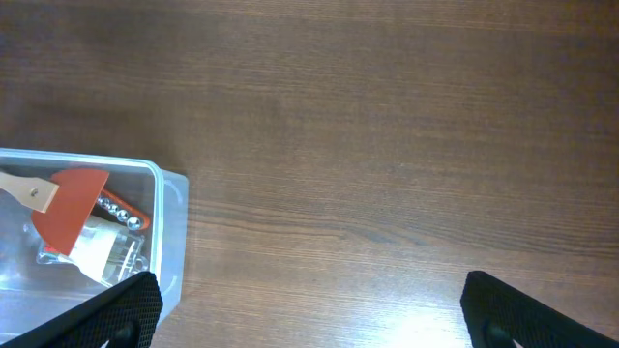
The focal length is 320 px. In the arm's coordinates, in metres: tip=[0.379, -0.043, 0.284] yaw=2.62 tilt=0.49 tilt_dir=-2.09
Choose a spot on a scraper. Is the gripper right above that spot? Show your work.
Scraper: pixel (61, 198)
Going straight down, the gripper lands at: (307, 215)
Offset right in the image ≈ -0.281 m
Offset up in the image ≈ 0.019 m
Image right, in the arm's axes = (cos(yaw), sin(yaw)) = (cos(2.62), sin(2.62)) = (-0.867, 0.498)
Image up, in the arm's axes = (-sin(yaw), cos(yaw)) = (-0.498, -0.867)
Move = offset right × image right + offset up × image up = -0.281 × (-0.867, 0.498) + 0.019 × (-0.498, -0.867) = (0.234, -0.156) m
Goal = tip + move = (0.379, -0.043) + (0.234, -0.156) = (0.613, -0.199) m
Length of the move = √(0.234² + (-0.156)²) = 0.281 m
Lined up (within 0.02 m)? 0.281 ≥ 0.02, so no
